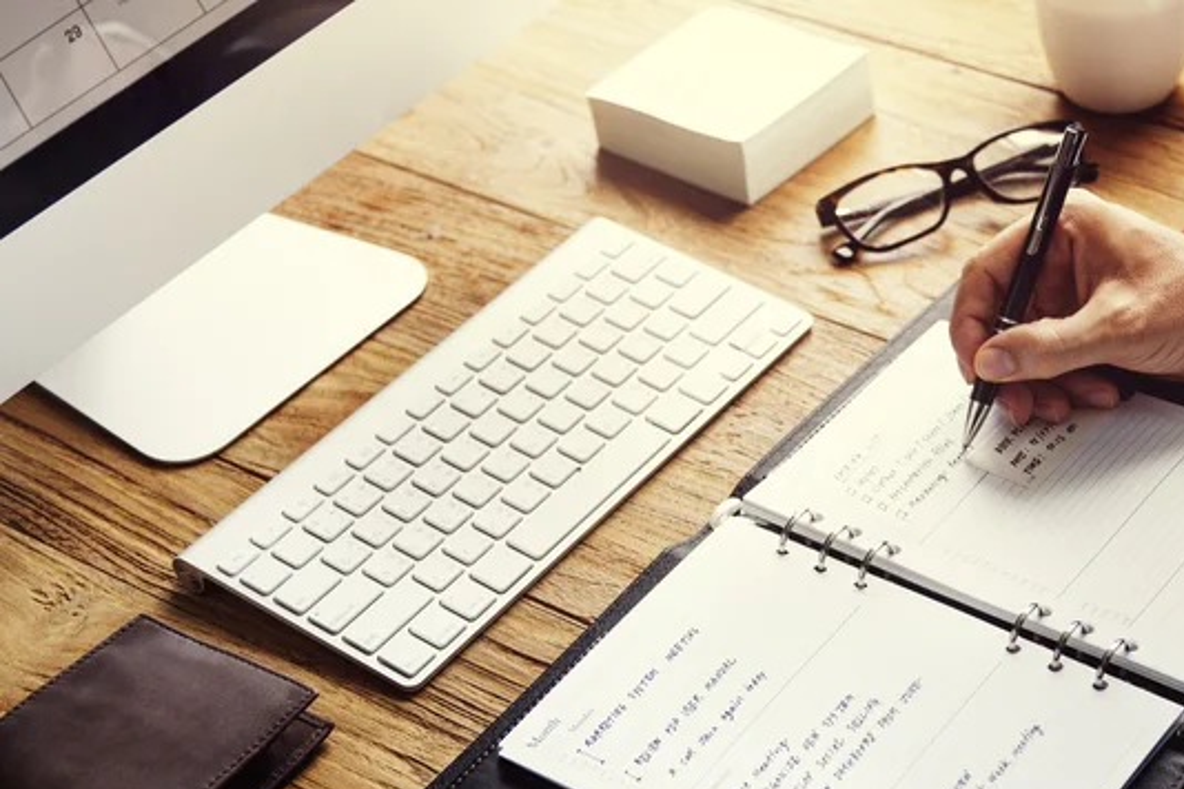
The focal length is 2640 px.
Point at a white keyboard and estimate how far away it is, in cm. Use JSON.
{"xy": [495, 451], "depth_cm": 114.9}
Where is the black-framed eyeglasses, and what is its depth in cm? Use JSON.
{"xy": [938, 187], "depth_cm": 125.0}
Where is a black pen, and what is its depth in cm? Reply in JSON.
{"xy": [1029, 267], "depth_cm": 111.0}
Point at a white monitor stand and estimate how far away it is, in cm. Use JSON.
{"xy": [236, 335], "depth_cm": 123.4}
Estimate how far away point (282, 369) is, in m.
1.218
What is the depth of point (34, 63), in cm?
104.6
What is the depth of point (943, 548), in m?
1.053
